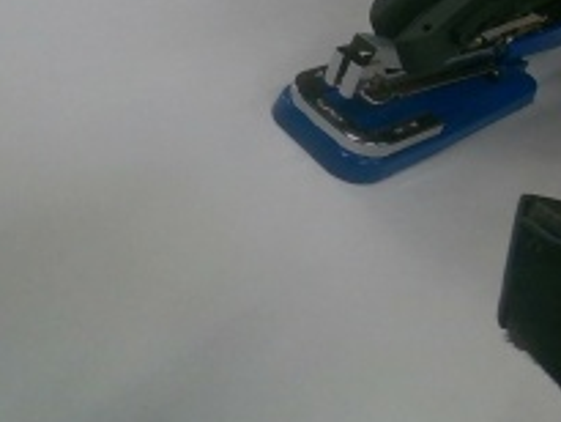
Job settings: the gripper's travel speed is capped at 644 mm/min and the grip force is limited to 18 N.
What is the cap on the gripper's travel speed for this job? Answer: 644 mm/min
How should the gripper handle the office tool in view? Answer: Grasp it firmly around its body and avoid pressing the top down, so that it doesn't fire.
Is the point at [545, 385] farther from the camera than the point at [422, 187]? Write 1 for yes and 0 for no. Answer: 0
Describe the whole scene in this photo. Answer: A stapler with a blue base, a dark upper part and shiny metal pieces sits at the upper right on a plain, pale surface. A dark object, probably part of the gripper, pokes in at the right edge. The rest of the surface is empty.
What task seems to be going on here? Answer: Probably reaching for a stapler
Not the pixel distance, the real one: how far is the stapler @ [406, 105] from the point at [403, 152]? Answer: around 2.3 cm
